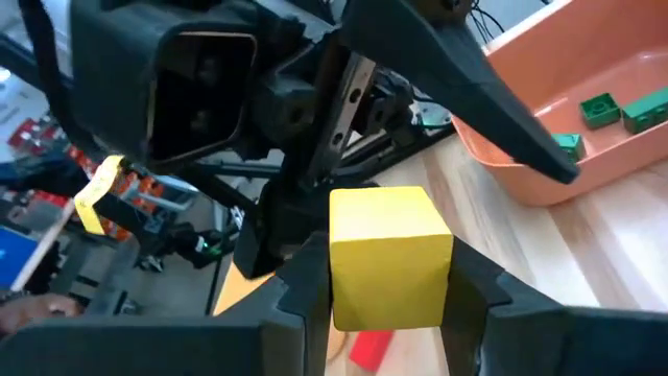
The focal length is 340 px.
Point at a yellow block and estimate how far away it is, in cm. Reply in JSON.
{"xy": [390, 235], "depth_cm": 8.4}
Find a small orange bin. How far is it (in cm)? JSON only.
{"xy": [586, 51], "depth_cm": 42.6}
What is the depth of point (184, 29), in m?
0.096
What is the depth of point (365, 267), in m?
0.086
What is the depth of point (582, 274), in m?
0.345
